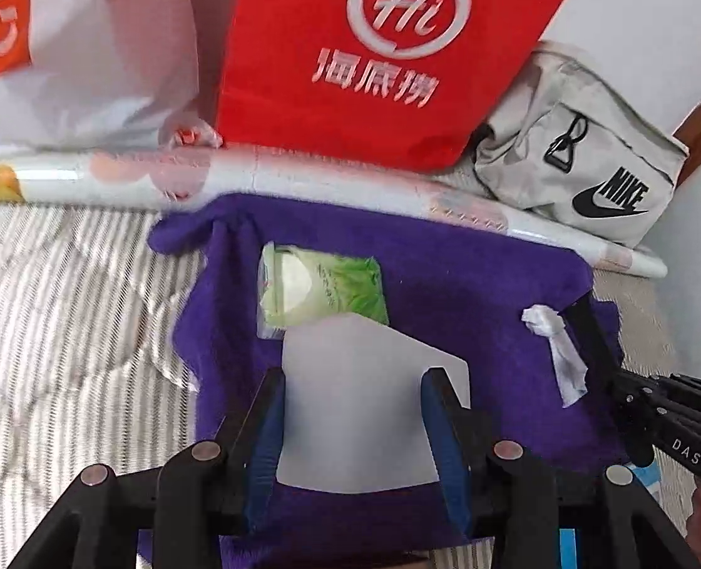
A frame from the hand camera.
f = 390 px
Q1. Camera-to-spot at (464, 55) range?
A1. 9.7 in

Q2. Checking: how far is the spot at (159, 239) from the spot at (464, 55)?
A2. 9.9 in

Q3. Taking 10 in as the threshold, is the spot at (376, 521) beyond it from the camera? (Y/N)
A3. N

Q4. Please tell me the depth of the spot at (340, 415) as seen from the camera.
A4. 4.3 in

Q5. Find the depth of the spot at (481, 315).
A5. 11.5 in

